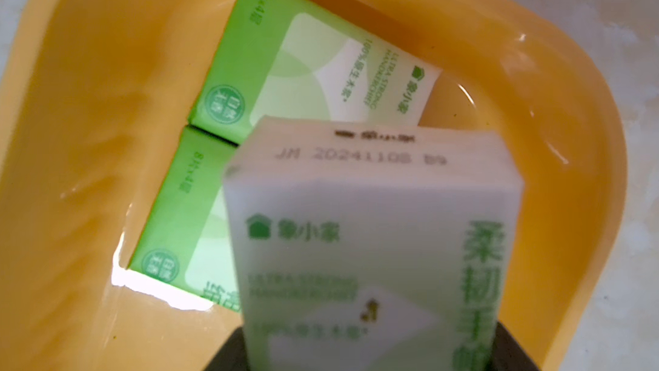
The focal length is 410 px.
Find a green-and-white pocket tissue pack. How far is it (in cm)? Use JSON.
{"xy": [320, 216], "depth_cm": 7.2}
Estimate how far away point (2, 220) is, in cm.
10.6
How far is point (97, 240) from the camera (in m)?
0.158
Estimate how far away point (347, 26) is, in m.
0.137
